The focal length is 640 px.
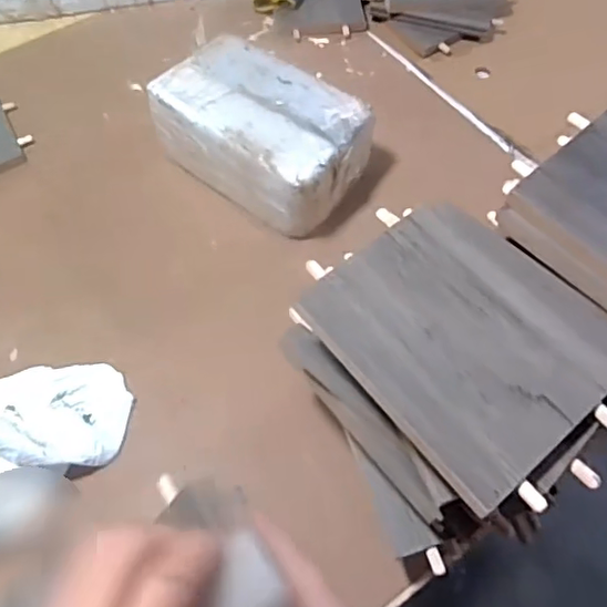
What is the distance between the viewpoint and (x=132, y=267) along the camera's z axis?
633mm

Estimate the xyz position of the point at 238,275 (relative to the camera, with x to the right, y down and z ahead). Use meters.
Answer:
(-0.065, -0.031, 0.628)

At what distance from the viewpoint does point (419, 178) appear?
752mm

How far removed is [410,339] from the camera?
0.386 m

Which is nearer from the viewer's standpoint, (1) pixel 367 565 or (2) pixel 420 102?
(1) pixel 367 565

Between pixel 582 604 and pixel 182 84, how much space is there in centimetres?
143.4

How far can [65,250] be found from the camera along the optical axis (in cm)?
63.4

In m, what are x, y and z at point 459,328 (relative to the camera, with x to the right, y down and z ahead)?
(0.090, 0.012, 0.390)

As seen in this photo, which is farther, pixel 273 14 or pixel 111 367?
pixel 273 14

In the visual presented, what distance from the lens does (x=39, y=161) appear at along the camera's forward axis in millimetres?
681

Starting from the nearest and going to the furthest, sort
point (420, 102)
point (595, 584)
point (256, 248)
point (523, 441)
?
point (523, 441), point (256, 248), point (420, 102), point (595, 584)

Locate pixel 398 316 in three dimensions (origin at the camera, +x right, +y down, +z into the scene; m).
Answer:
(0.055, 0.005, 0.392)

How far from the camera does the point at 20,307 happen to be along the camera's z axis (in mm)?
605

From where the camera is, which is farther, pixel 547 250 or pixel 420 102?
pixel 420 102

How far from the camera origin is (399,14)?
0.793 metres

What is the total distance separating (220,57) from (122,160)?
0.539 ft

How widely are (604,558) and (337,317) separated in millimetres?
1421

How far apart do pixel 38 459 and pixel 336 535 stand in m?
0.236

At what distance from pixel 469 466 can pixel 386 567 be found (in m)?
0.192

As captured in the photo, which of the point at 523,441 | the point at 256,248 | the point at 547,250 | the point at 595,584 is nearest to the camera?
the point at 523,441

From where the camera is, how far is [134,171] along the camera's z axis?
684 millimetres

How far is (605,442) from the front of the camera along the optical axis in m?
1.589

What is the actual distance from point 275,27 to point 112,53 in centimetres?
21.6
